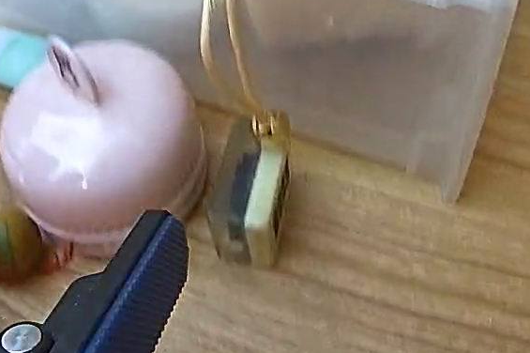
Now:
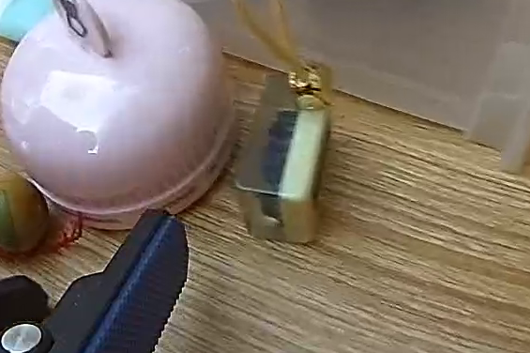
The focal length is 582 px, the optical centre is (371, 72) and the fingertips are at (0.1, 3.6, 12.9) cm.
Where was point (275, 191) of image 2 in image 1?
[241, 221]
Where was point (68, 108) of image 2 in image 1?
[59, 148]
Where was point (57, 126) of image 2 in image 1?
[50, 163]
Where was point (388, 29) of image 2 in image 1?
[338, 79]
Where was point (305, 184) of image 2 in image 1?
[267, 215]
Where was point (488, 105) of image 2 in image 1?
[426, 145]
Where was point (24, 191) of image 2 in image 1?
[21, 220]
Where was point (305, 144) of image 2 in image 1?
[267, 180]
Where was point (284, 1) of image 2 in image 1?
[247, 57]
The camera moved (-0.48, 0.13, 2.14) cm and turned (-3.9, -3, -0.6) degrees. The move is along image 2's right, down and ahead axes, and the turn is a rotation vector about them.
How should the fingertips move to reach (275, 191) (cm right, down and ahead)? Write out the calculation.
Same point in image 1: (241, 221)
Lens distortion: too large to triangulate
Estimated depth ≈ 12.1 cm
Right of the camera = (x - centre x) × depth / focal length = (275 - 371) × 12.1 / 582 = -2.0 cm
Down from the camera = (y - centre y) × depth / focal length = (191 - 72) × 12.1 / 582 = 2.5 cm
Offset = (right, down, depth) - fingertips = (-2.0, 2.5, 12.1) - (0.1, 3.6, 12.9) = (-2.1, -1.1, -0.8) cm
Between the fingers? maybe
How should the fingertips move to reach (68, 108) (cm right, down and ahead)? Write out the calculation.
Same point in image 1: (59, 148)
Lens distortion: too large to triangulate
Estimated depth ≈ 11.3 cm
Right of the camera ≈ -6.5 cm
Down from the camera ≈ 0.8 cm
Offset = (right, down, depth) - fingertips = (-6.5, 0.8, 11.3) - (0.1, 3.6, 12.9) = (-6.6, -2.8, -1.6) cm
Between the fingers? no
